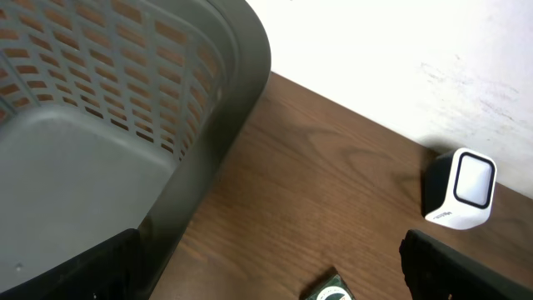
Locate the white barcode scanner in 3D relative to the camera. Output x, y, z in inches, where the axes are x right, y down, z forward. [12.3, 2.1, 17.2]
